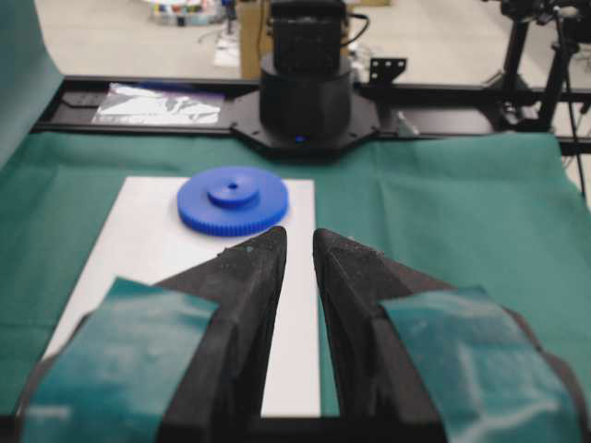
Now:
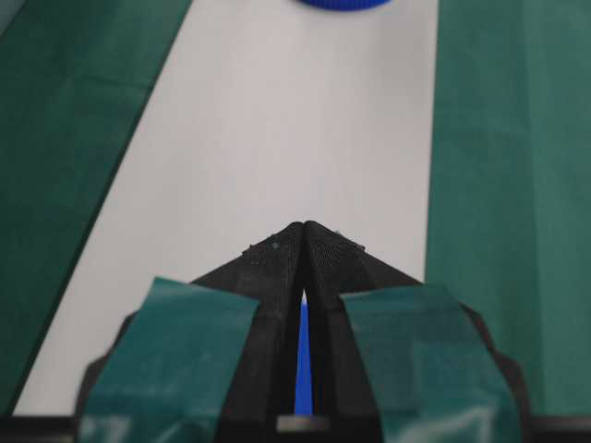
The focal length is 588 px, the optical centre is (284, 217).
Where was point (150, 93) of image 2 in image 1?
[57, 322]
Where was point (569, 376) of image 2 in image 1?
out of view
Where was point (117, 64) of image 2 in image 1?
[25, 297]
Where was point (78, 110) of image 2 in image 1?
out of view
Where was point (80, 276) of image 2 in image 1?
out of view
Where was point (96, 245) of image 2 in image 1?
out of view
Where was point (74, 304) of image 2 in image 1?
out of view
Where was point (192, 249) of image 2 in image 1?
out of view
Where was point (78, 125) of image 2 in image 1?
out of view
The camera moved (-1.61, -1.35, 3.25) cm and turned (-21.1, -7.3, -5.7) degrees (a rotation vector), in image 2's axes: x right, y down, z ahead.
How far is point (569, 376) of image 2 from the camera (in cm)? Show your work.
Same point in image 1: out of view, so can't triangulate
Depth ≈ 31.4 cm
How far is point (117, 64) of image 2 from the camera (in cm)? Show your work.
Same point in image 1: (25, 297)
Lens distortion: small
With the camera's turn undone = (25, 297) rotated by (21.1, 7.3, 5.7) degrees = (110, 57)
Parallax in x = 110 - 117 = -7 px, too small to triangulate
Depth ≈ 46.1 cm
